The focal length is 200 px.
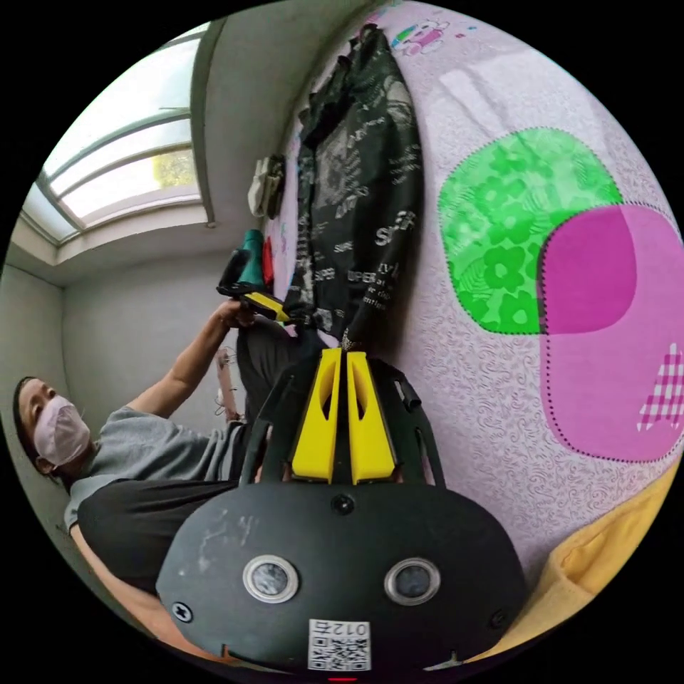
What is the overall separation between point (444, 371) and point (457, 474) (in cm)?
10.4

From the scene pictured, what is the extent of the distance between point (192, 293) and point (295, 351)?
1929mm

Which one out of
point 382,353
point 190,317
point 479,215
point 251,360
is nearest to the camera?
point 479,215

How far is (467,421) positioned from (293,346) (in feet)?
1.48

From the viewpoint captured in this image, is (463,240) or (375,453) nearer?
(375,453)

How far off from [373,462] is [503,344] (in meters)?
0.12

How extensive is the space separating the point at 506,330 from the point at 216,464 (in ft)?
1.70

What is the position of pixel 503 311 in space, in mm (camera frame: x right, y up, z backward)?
(111, 25, -109)

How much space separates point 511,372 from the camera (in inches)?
4.23

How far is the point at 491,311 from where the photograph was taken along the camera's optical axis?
0.12m

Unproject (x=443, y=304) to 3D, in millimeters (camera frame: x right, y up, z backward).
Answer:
(87, 37, -155)

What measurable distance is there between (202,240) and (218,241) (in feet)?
0.52

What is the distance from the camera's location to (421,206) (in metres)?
0.15

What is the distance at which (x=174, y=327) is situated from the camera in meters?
1.61

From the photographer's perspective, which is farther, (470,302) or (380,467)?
(470,302)

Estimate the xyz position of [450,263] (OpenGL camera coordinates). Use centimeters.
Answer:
(8.9, 6.8, -14.0)

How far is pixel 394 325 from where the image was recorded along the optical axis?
215mm

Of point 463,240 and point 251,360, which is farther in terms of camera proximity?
point 251,360

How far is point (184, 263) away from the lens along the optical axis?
1.61 m

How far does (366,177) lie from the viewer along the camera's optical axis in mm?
180

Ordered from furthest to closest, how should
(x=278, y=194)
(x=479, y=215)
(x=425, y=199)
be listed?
(x=278, y=194), (x=425, y=199), (x=479, y=215)

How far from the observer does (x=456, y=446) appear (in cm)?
15.3

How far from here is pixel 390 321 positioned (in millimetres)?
219
